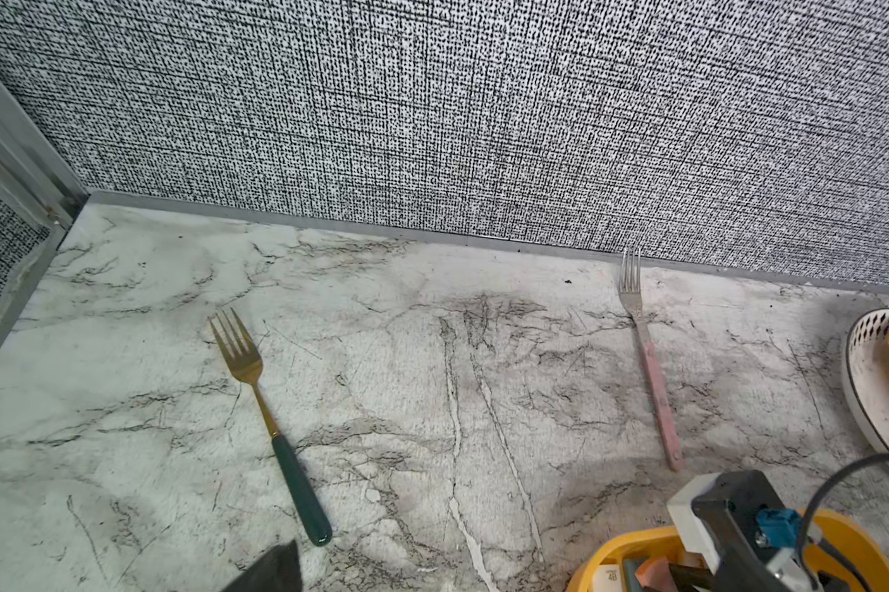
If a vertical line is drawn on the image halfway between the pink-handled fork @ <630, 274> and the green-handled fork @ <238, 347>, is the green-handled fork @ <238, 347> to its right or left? left
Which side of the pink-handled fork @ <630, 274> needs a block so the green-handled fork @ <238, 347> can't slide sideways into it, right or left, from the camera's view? left
